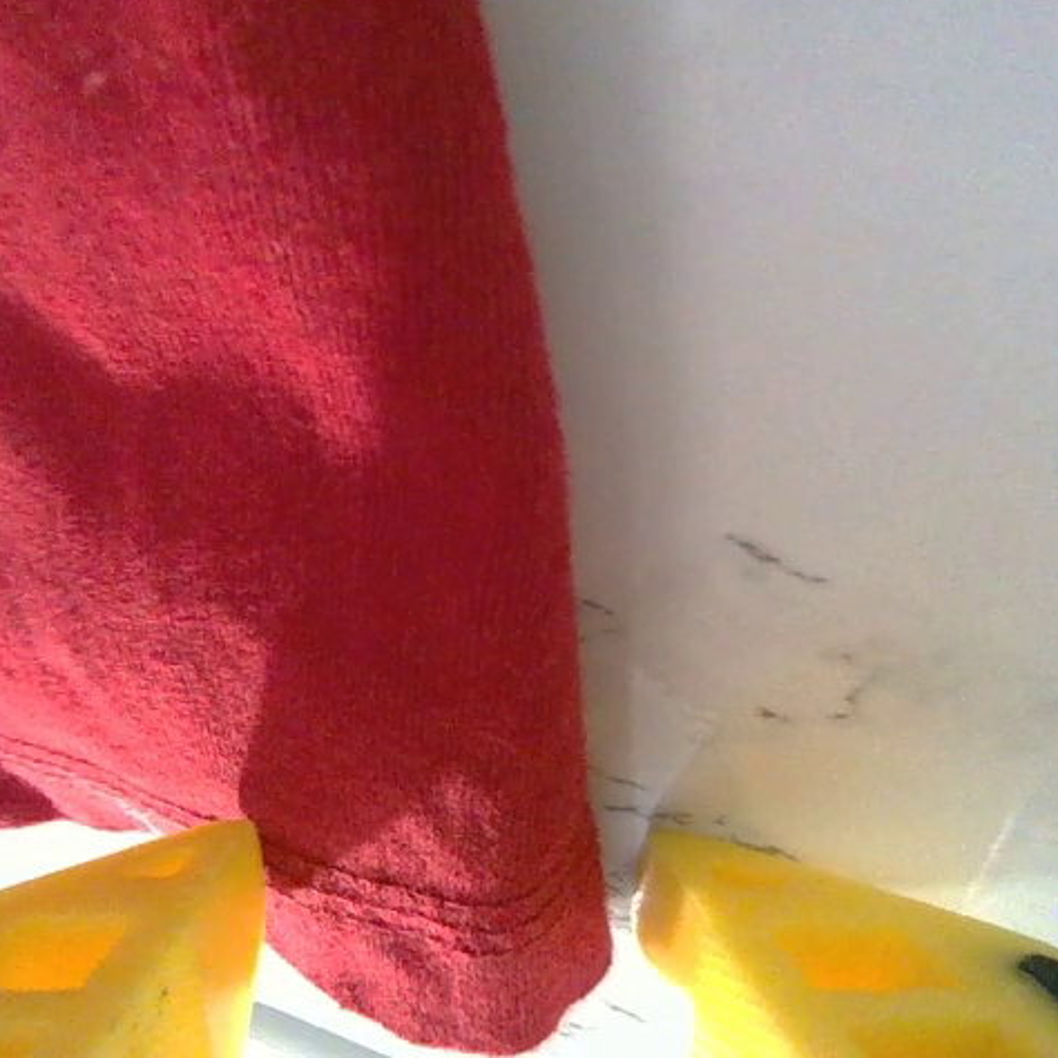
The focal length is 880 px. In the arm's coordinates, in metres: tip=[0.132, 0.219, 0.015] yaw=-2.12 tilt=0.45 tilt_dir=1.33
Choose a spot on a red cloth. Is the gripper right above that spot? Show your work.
Red cloth: at (148, 456)
Where the gripper would land: (449, 868)
Offset right in the picture ≈ -0.027 m
Offset up in the picture ≈ 0.046 m
Picture right, in the arm's axes = (cos(yaw), sin(yaw)) = (cos(-2.12), sin(-2.12)) = (-0.522, -0.853)
Picture up, in the arm's axes = (-sin(yaw), cos(yaw)) = (0.853, -0.522)
Move = offset right × picture right + offset up × picture up = -0.027 × (-0.522, -0.853) + 0.046 × (0.853, -0.522) = (0.053, -0.001) m
Goal = tip + move = (0.132, 0.219) + (0.053, -0.001) = (0.185, 0.218) m
Length of the move = √(0.053² + (-0.001)²) = 0.053 m
Lined up (within 0.02 m)? 0.053 ≥ 0.02, so no
